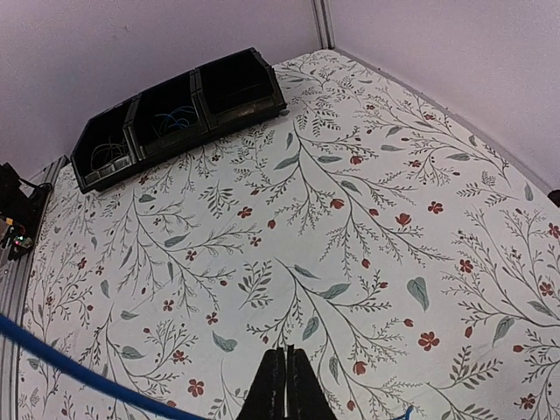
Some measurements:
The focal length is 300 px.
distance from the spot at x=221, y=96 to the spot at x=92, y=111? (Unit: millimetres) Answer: 336 millimetres
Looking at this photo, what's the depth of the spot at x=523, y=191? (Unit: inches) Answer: It's 10.6 inches away.
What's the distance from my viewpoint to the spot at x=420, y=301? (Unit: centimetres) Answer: About 23.0 centimetres.
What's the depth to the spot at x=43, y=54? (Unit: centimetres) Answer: It's about 44.8 centimetres away.
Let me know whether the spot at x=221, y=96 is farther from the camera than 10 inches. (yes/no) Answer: Yes
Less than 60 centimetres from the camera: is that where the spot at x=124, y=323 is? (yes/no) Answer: Yes
